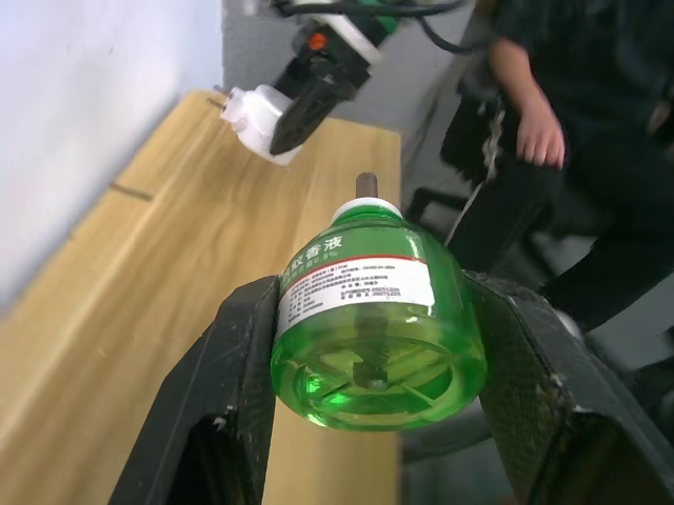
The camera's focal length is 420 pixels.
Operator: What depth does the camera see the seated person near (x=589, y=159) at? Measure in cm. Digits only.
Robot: 93.5
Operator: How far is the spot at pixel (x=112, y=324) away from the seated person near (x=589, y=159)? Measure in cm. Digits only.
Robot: 100.8
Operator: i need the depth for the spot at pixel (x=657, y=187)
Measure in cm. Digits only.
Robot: 90.4
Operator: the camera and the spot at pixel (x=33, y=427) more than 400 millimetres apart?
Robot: Nope
